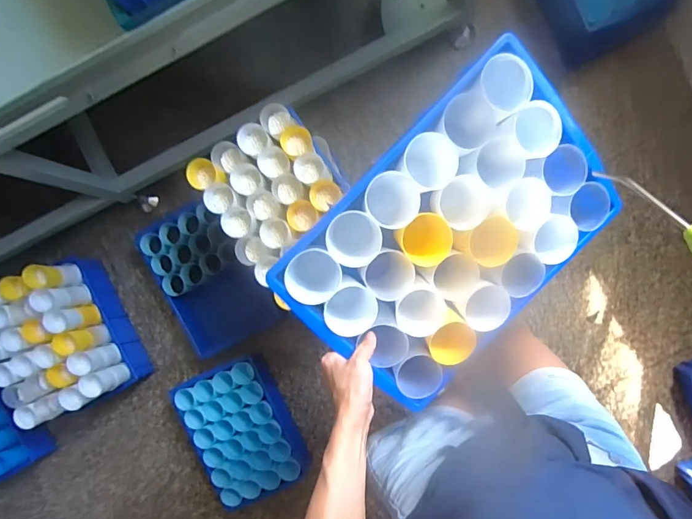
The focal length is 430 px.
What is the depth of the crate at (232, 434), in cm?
129.6
